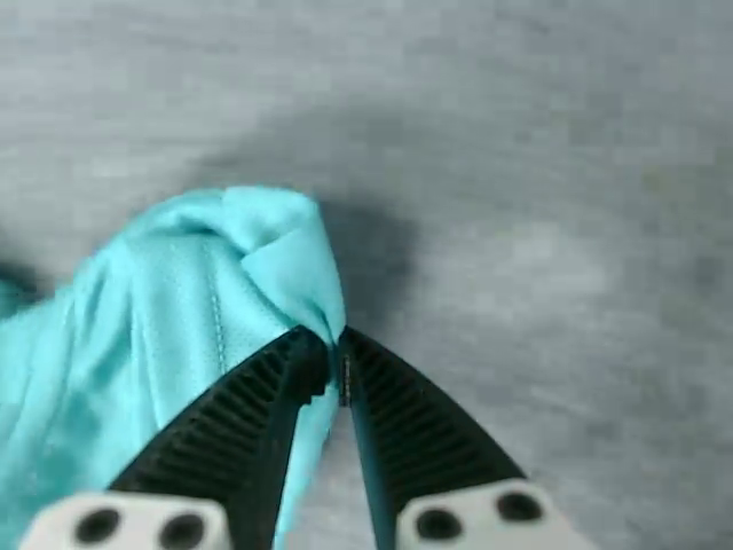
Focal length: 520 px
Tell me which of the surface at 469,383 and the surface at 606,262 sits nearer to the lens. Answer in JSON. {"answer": "surface at 606,262"}
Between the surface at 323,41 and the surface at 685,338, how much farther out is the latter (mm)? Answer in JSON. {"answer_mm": 28}
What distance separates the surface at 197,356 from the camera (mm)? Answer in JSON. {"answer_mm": 141}
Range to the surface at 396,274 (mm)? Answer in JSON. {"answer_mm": 154}
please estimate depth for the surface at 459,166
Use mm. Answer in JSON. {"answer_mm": 138}
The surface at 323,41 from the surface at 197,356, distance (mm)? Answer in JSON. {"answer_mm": 88}
